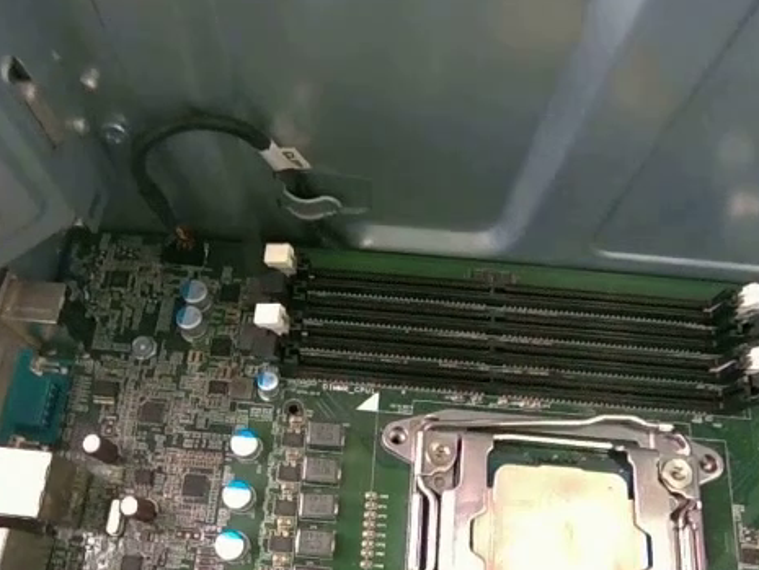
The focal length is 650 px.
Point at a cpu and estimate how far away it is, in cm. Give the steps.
Location: (562, 546)
Endpoints: (472, 547), (642, 547)
Span in pixels = 642 - 472 = 170 px
Actual span ≈ 4.7 cm
Depth = focal length × actual span / span in pixels = 650 × 4.7 / 170 = 18.0 cm
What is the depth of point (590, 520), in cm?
18.1
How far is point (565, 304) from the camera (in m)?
0.209
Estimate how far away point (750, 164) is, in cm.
16.4
